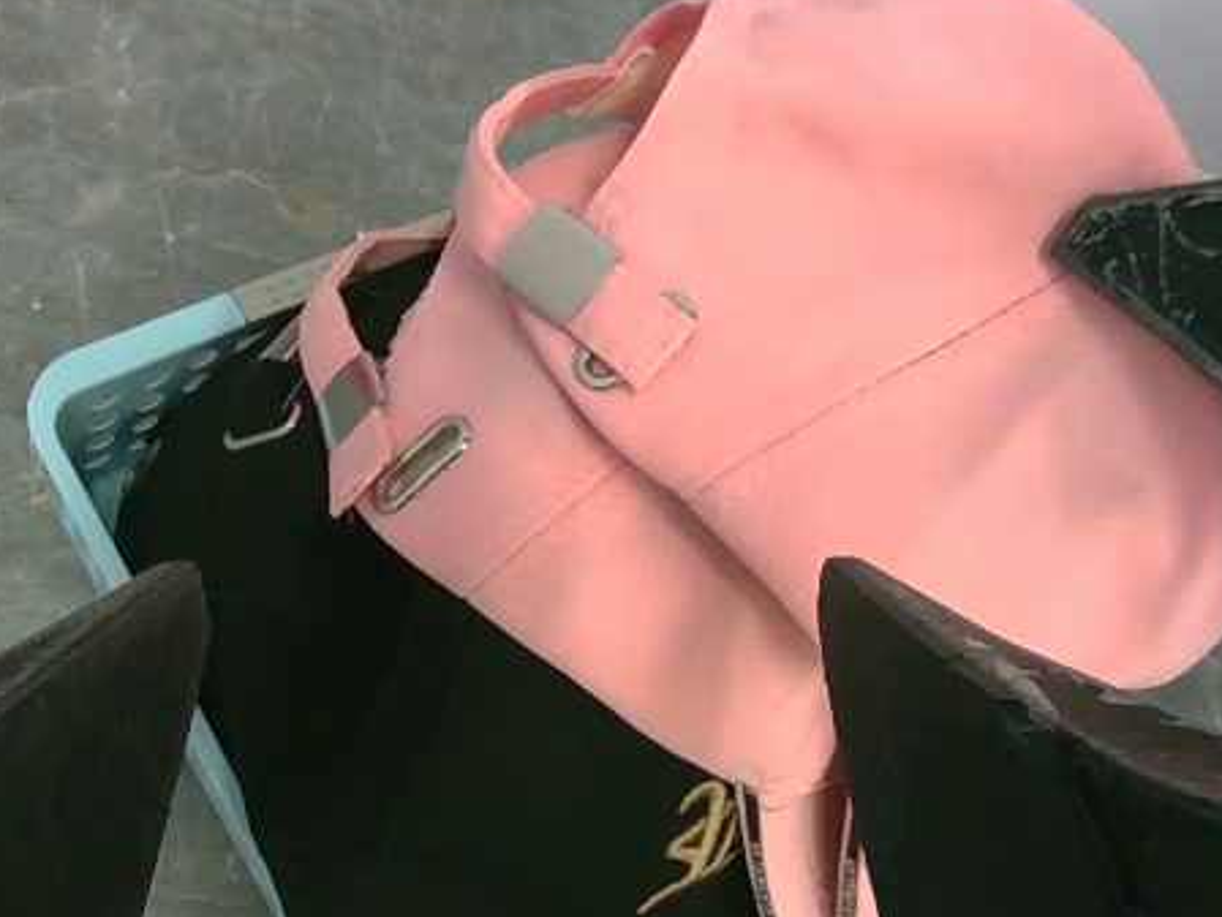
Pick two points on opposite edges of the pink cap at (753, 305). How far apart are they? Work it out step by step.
Real size ≈ 16.7 cm
Edge pixels: (535, 82), (1122, 684)
Size in pixels = √((1122 − 535)² + (684 − 82)²) = 841 px
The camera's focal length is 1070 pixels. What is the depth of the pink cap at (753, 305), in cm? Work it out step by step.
Depth = focal length × real size ÷ size in pixels = 1070 × 16.7 ÷ 841 = 21.2 cm
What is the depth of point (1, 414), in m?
0.341
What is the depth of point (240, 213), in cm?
39.9
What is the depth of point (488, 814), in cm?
21.8
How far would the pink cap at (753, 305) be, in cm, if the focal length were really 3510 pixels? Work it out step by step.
Depth = focal length × real size ÷ size in pixels = 3510 × 16.7 ÷ 841 = 69.7 cm
